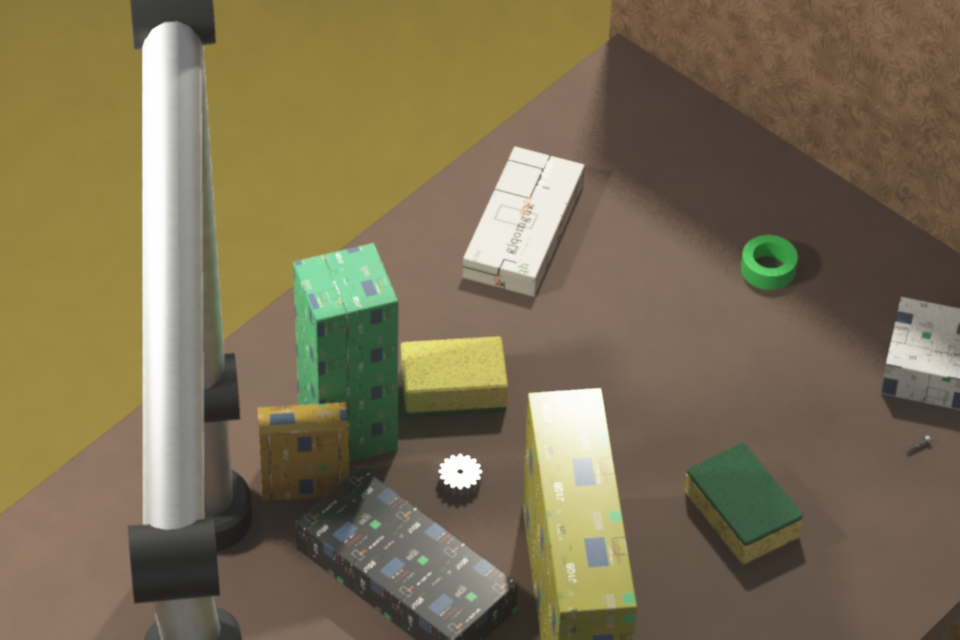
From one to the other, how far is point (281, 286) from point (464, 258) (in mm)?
929

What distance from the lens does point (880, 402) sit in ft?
9.54

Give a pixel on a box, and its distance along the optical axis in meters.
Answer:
(404, 563), 2.733 meters

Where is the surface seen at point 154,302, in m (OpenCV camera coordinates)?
(-0.234, -0.013, 2.336)

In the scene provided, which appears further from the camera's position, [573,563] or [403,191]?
[403,191]

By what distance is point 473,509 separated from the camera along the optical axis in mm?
2821

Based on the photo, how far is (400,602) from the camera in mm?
2709

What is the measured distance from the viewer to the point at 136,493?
2824 millimetres

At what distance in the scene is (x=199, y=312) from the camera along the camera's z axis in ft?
7.69

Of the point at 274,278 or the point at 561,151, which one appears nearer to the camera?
the point at 561,151

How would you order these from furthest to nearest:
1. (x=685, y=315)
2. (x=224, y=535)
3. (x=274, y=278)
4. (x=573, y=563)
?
(x=274, y=278) → (x=685, y=315) → (x=224, y=535) → (x=573, y=563)

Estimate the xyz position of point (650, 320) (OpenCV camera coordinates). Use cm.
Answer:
(15.5, 0.0, 296.4)

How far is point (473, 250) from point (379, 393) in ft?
0.78

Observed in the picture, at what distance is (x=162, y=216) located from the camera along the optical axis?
7.715 ft

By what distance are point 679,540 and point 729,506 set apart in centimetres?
5.4

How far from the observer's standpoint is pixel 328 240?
3.92 m

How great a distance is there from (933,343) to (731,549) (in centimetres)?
27.8

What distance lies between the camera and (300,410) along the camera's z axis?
2.77 m
